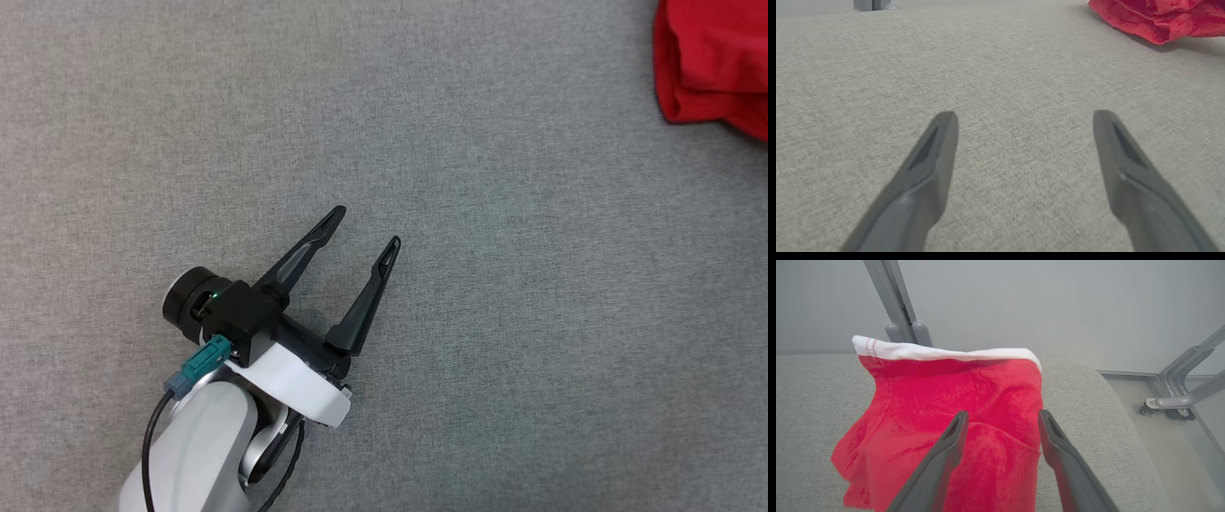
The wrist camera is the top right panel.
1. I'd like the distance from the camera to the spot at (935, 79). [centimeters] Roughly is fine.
21
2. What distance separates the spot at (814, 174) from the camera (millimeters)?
144
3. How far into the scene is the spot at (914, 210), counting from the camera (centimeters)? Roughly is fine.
8
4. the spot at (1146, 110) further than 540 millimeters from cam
no
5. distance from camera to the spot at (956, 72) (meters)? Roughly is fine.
0.22
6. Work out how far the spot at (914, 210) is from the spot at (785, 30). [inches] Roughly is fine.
9
